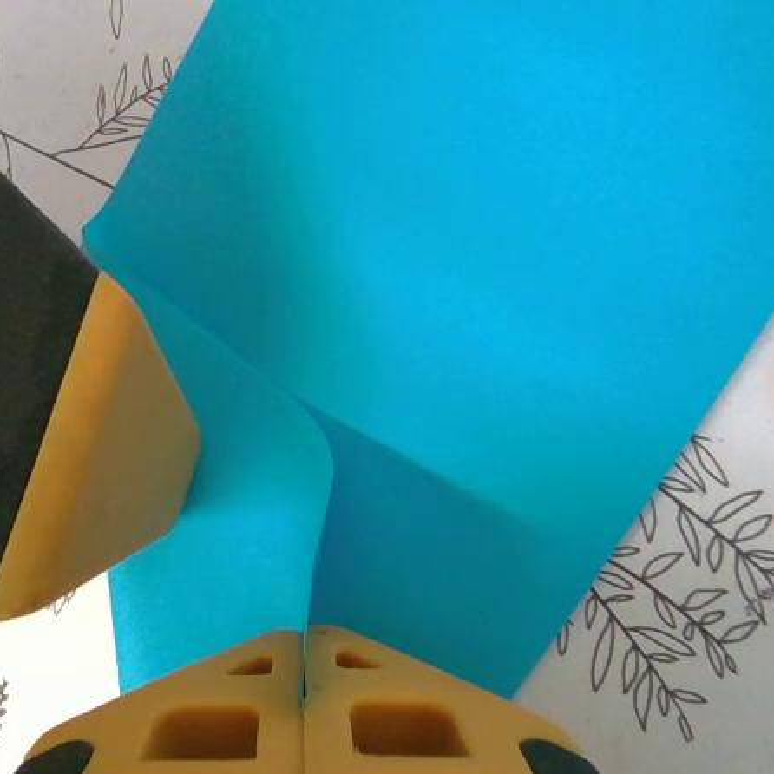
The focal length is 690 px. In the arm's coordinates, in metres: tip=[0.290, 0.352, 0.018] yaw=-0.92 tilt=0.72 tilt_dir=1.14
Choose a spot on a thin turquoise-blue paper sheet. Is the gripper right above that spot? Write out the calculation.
Thin turquoise-blue paper sheet: pixel (500, 233)
Where the gripper would land: (311, 661)
Offset right in the image: about 0.029 m
Offset up in the image: about 0.058 m
Image right, in the arm's axes = (cos(yaw), sin(yaw)) = (cos(-0.92), sin(-0.92)) = (0.606, -0.796)
Image up, in the arm's axes = (-sin(yaw), cos(yaw)) = (0.796, 0.606)
Move = offset right * image right + offset up * image up = 0.029 * (0.606, -0.796) + 0.058 * (0.796, 0.606) = (0.064, 0.012) m
Goal = tip + move = (0.290, 0.352) + (0.064, 0.012) = (0.354, 0.364) m
Length of the move = sqrt(0.064^2 + 0.012^2) = 0.065 m
Lined up (within 0.02 m)? 0.065 >= 0.02, so no
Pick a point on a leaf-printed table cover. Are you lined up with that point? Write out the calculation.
Leaf-printed table cover: pixel (698, 675)
Where the gripper would land: (311, 661)
Offset right in the image: about 0.048 m
Offset up in the image: about 0.001 m
Image right, in the arm's axes = (cos(yaw), sin(yaw)) = (cos(-0.92), sin(-0.92)) = (0.606, -0.796)
Image up, in the arm's axes = (-sin(yaw), cos(yaw)) = (0.796, 0.606)
Move = offset right * image right + offset up * image up = 0.048 * (0.606, -0.796) + 0.001 * (0.796, 0.606) = (0.030, -0.038) m
Goal = tip + move = (0.290, 0.352) + (0.030, -0.038) = (0.320, 0.314) m
Length of the move = sqrt(0.030^2 + (-0.038)^2) = 0.048 m
Lined up (within 0.02 m)? 0.048 >= 0.02, so no
